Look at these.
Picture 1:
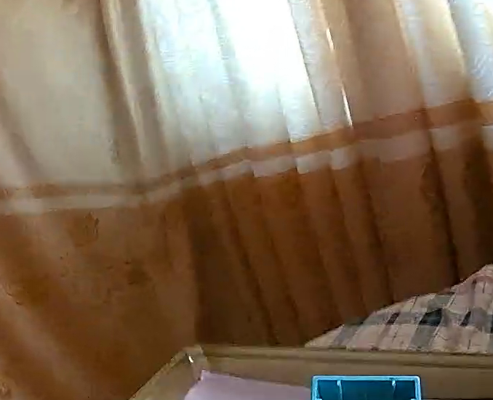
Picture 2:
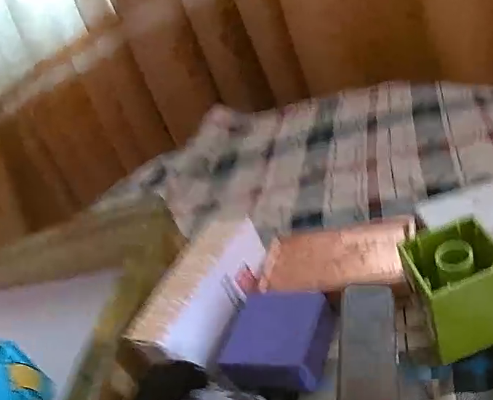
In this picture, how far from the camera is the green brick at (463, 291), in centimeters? about 12.5 cm
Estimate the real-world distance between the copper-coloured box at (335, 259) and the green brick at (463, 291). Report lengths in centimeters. about 7.6 cm
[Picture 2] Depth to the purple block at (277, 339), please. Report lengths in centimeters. about 16.8 cm
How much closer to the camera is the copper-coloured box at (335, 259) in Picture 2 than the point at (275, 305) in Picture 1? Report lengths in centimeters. 95.5 cm
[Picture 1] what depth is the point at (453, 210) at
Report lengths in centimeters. about 59.9 cm
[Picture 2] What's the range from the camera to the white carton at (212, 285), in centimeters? about 18.4 cm
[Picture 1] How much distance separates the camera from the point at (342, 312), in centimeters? about 89.9 cm
